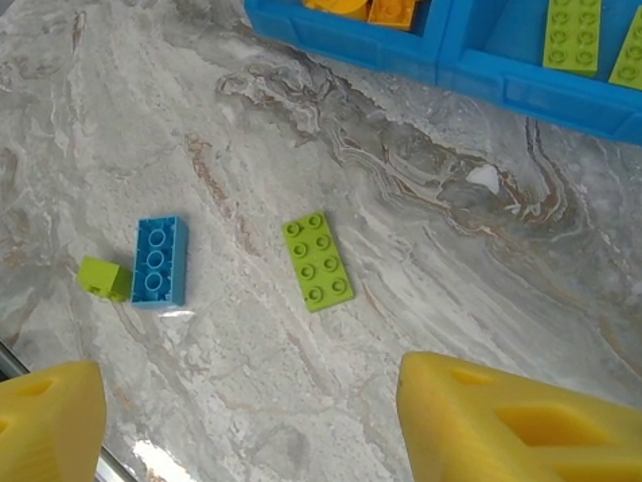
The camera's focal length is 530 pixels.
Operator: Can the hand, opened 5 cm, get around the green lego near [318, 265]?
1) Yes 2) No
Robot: 1
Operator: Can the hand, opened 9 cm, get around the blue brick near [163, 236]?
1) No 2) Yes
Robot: 2
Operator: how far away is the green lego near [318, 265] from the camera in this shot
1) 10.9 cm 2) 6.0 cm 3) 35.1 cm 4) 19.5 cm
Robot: 3
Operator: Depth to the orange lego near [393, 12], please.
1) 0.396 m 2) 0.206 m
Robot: 1
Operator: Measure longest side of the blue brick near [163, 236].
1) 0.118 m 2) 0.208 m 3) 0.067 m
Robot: 3
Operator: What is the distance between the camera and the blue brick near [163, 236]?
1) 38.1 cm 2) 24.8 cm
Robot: 1
